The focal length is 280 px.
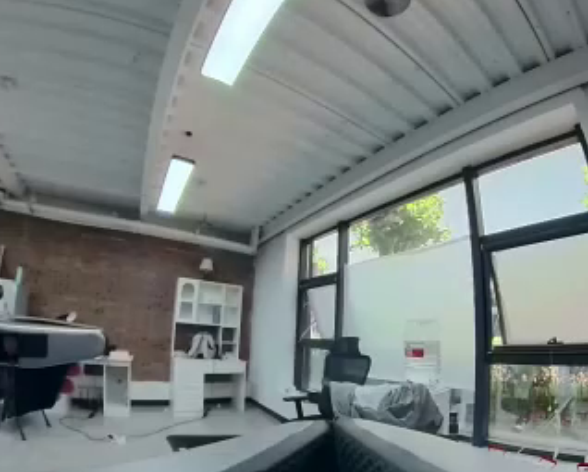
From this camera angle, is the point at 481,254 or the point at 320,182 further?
the point at 320,182

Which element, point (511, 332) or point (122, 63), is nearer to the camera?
point (511, 332)

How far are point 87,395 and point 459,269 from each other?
5098 mm

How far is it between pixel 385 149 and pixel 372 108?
0.558 m

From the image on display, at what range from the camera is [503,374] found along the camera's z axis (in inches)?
63.76

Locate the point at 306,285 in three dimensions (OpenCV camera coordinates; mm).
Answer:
(178, 765, 4253)

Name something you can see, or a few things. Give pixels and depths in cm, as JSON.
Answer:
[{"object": "garment", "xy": [385, 402], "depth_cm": 61.0}]

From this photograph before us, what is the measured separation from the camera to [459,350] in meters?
1.994

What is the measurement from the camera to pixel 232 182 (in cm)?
361.0

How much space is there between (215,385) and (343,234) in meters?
3.344

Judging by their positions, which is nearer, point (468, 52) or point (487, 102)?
point (468, 52)

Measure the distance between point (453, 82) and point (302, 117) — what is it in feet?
4.220

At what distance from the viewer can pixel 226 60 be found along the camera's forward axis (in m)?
1.498

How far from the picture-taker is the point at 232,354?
4.636 meters

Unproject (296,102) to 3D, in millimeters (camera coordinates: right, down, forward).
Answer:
(7, -1124, 2313)

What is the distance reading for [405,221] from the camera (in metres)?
2.880

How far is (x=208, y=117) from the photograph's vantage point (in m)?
2.528

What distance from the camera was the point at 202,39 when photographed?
5.825 ft
